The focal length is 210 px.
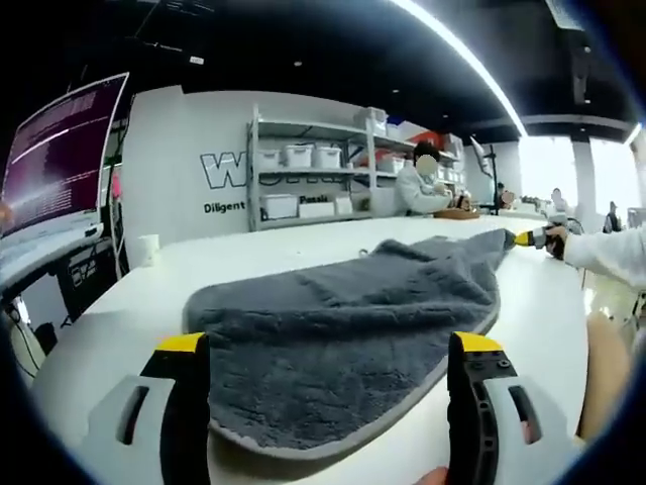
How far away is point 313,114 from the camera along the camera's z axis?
2.805 metres

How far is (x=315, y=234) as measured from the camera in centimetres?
83.4

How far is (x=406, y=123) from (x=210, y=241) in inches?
180.58

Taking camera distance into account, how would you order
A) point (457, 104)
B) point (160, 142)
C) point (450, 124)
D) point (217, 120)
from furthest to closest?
point (450, 124)
point (457, 104)
point (217, 120)
point (160, 142)

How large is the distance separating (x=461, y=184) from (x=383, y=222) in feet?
13.997

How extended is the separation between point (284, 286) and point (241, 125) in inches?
110.64

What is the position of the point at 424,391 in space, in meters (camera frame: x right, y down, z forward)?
(0.070, 0.107, 0.114)

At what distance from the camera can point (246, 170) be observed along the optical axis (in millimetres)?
2498

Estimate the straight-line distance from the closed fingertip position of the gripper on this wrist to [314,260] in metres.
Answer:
0.351

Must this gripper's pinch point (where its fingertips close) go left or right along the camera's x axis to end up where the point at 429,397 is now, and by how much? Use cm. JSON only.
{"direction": "right", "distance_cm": 7.6}

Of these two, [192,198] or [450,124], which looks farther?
[450,124]

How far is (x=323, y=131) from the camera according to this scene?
8.293 ft

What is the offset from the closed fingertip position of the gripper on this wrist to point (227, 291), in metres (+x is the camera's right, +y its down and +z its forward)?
(-0.136, 0.017, 0.145)

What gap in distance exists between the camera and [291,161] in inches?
84.94

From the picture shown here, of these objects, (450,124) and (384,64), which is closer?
(384,64)

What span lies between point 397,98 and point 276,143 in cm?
225.2

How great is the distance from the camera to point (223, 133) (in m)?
2.257

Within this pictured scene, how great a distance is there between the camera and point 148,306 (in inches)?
9.16

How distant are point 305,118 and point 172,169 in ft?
6.470

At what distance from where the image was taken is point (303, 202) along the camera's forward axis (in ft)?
9.715

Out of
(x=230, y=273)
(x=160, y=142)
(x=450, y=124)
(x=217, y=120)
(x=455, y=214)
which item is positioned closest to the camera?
(x=230, y=273)

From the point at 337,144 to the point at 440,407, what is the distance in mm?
3414

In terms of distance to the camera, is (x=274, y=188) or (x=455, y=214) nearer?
(x=455, y=214)

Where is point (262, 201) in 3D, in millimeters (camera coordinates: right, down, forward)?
(-753, -481, 2404)

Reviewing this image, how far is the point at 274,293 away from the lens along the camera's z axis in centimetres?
27.1

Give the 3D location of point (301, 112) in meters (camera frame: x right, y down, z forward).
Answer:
(-0.379, -1.905, 2.714)

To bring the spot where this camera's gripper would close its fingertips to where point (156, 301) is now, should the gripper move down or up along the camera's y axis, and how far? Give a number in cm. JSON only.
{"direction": "down", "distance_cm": 4.4}
